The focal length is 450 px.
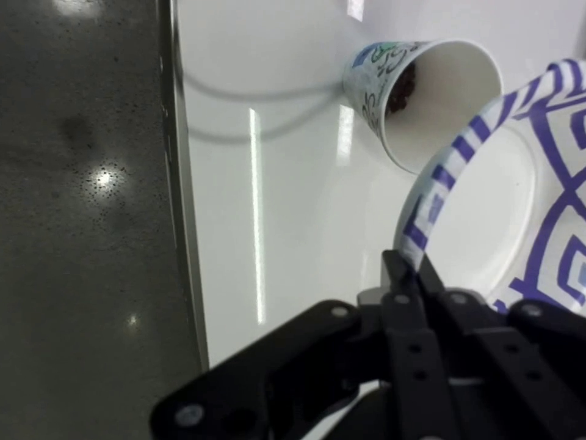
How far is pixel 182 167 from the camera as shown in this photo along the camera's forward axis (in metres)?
0.382

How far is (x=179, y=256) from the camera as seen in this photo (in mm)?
458

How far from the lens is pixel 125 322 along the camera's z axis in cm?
145.7

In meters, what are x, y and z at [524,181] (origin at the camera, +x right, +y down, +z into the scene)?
(0.115, -0.019, 0.215)

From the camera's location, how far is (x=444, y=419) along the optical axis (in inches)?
2.86

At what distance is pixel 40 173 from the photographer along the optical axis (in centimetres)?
118.9

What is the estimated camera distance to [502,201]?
0.220m

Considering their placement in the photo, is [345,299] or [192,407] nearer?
[192,407]

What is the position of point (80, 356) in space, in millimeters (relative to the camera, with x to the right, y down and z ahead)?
(-671, 433, 1476)

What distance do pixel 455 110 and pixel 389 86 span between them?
0.282ft

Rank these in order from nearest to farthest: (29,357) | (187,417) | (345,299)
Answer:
1. (187,417)
2. (345,299)
3. (29,357)

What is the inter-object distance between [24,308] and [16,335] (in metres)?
0.102

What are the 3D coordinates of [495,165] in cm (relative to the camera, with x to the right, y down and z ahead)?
(9.9, -2.7, 21.2)

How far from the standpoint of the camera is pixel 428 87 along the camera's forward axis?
0.361 meters

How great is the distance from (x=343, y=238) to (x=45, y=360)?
135.4 centimetres

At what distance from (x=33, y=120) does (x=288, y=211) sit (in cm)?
96.2

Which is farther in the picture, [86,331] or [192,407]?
[86,331]

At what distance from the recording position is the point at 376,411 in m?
0.087

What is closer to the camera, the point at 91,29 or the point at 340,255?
the point at 340,255

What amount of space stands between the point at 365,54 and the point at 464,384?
0.988 feet

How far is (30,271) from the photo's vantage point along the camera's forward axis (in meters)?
1.303

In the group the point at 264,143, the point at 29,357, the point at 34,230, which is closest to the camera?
the point at 264,143

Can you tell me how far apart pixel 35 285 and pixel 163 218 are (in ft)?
1.322
